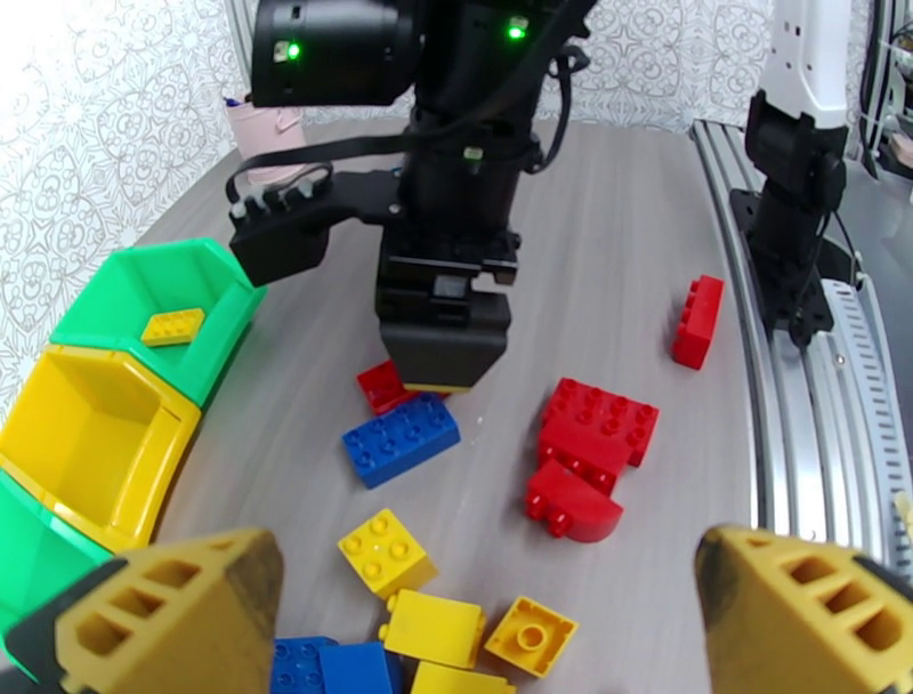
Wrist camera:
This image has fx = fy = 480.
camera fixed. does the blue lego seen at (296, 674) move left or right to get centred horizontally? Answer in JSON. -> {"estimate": "right"}
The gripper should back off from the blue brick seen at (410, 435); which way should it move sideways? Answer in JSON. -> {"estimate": "right"}
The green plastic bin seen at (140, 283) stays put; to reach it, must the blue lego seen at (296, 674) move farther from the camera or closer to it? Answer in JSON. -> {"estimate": "farther"}
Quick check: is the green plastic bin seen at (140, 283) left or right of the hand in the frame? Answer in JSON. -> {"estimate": "left"}
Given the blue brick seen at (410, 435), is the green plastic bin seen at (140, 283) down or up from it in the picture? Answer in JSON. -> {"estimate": "up"}
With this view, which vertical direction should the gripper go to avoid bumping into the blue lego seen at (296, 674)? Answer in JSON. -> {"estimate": "up"}
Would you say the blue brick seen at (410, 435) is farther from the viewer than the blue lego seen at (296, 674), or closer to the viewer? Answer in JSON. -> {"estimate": "farther"}
